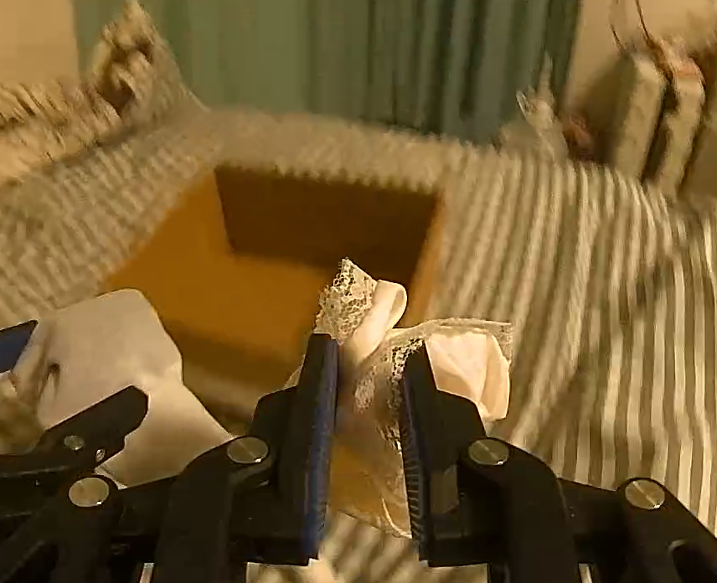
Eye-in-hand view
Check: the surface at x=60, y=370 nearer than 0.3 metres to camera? Yep
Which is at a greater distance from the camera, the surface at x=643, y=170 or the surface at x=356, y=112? the surface at x=356, y=112
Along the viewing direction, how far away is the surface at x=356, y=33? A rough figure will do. The surface at x=356, y=33 sits about 2.1 metres away.
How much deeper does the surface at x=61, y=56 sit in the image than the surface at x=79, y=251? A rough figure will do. The gap is 0.3 metres.
